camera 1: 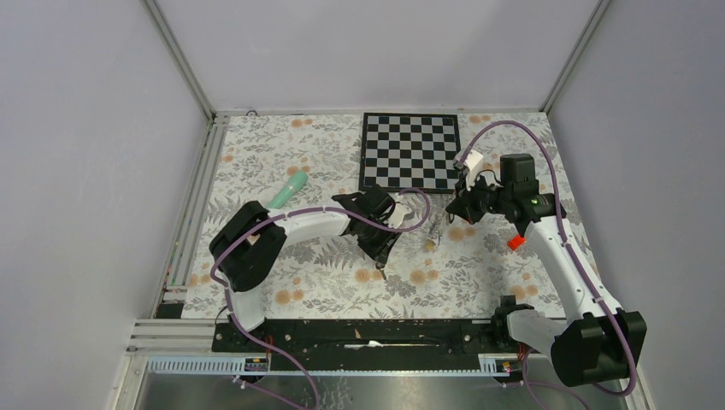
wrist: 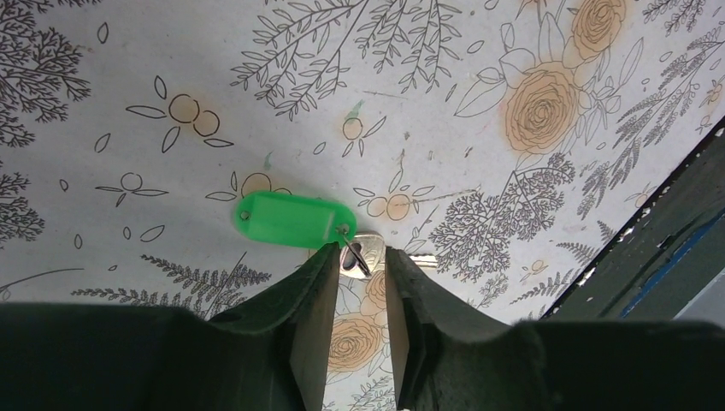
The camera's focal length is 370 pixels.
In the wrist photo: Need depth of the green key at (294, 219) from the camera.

0.146 meters from the camera.

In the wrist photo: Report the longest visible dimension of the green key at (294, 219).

About 0.050 meters, I think.

